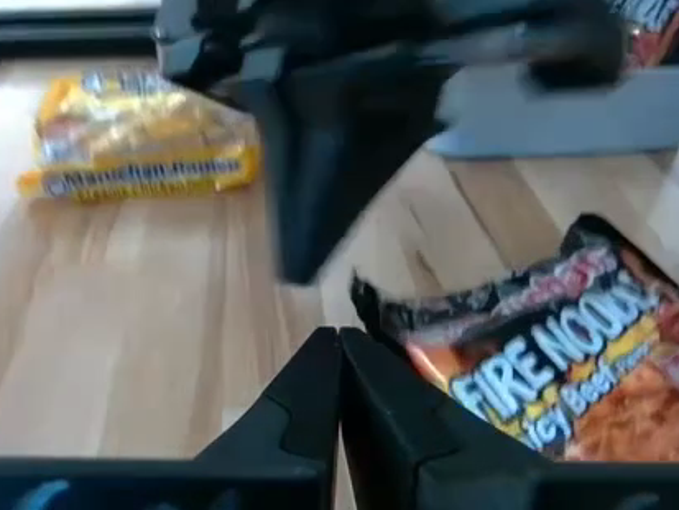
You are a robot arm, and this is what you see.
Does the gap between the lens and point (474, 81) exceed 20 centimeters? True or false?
true
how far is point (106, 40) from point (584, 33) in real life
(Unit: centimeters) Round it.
Somewhere around 42 centimeters.
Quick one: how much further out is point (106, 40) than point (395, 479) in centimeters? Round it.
Just about 37 centimeters.
